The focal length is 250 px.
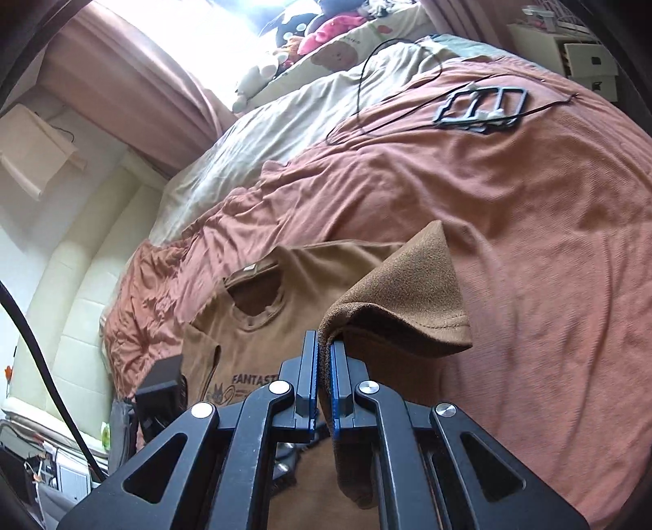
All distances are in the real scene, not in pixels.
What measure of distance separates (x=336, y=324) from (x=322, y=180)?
1.130 ft

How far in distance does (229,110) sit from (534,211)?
137.5 centimetres

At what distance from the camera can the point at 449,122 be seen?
0.260 meters

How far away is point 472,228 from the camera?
0.219 meters

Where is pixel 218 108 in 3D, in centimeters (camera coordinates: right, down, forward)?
(-53.4, -86.4, 102.3)

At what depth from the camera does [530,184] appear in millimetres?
182

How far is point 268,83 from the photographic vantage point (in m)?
1.022

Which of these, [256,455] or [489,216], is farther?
[489,216]

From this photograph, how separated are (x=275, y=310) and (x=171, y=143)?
1.466m

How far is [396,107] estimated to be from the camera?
391 millimetres

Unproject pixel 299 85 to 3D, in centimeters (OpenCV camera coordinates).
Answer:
(-10.8, -93.4, 98.8)

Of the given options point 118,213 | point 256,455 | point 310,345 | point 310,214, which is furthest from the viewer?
point 118,213

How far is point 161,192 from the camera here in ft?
4.629

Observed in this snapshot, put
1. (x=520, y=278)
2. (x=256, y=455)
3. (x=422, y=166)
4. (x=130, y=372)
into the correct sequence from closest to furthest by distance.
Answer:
(x=256, y=455) → (x=520, y=278) → (x=422, y=166) → (x=130, y=372)

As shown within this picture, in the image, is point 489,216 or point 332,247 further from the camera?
point 332,247

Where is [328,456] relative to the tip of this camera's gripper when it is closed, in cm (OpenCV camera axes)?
(0.6, 13.7, 6.9)

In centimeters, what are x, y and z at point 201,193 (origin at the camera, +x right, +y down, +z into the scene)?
(-44.4, -30.3, 83.1)

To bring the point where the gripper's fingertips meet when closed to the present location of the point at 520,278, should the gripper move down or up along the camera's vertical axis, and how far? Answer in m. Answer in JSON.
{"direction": "up", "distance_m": 0.034}

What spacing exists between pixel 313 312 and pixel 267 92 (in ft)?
4.054

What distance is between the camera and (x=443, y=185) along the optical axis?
0.816 feet

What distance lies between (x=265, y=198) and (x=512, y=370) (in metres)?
0.511

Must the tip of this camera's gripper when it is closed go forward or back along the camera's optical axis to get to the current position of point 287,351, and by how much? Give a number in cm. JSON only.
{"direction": "forward", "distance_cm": 18.3}

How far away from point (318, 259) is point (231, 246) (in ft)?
0.921

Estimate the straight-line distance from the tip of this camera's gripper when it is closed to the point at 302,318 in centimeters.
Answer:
19.9

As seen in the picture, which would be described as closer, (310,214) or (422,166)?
(422,166)

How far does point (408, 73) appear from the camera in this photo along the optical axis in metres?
0.471

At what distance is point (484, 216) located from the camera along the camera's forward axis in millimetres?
214
